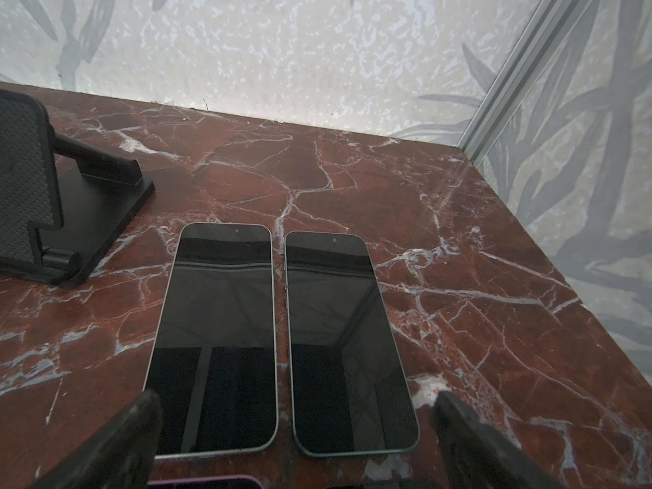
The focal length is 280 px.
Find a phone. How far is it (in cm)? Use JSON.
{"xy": [353, 411], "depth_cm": 15.4}
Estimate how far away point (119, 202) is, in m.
0.227
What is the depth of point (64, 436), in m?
0.134
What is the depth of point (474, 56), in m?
0.376
